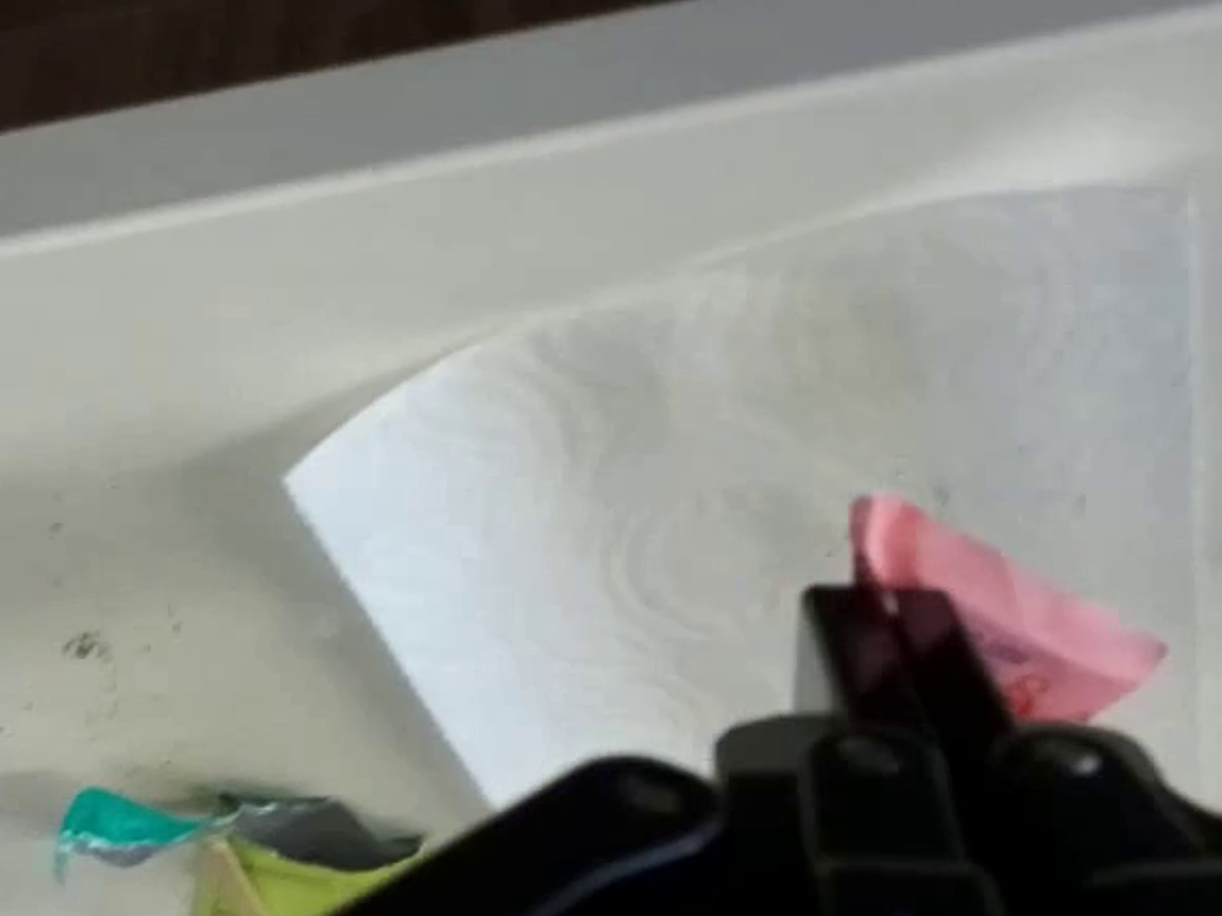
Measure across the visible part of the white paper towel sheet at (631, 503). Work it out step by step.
Actual size ~ 18.4 cm
Edges: (303, 516), (1193, 483)
Size in pixels = sqrt((1193 - 303)**2 + (516 - 483)**2) = 891 px
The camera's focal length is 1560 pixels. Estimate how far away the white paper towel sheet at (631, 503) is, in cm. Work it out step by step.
Distance = focal length * actual size / size in pixels = 1560 * 18.4 / 891 = 32.2 cm
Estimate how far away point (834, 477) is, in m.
0.334
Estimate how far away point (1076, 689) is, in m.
0.171
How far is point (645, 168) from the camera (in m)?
0.276
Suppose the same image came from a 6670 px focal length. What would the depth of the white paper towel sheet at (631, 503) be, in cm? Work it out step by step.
Distance = focal length * actual size / size in pixels = 6670 * 18.4 / 891 = 137.7 cm
